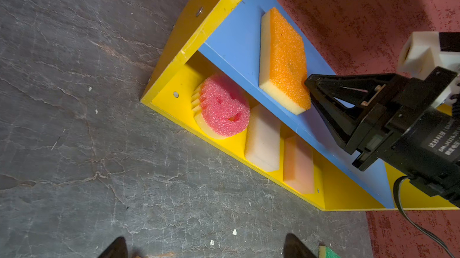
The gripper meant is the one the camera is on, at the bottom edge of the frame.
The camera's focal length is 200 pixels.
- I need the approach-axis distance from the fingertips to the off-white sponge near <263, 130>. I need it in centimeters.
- approximately 28.1cm
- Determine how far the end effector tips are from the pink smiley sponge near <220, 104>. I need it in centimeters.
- approximately 23.8cm
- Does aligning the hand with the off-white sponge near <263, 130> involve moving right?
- yes
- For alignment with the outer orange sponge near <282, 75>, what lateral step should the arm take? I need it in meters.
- right: 0.086m
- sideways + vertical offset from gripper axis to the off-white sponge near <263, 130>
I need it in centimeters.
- right: 11.6cm, down: 7.8cm
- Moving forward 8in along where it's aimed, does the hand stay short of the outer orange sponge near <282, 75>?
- no
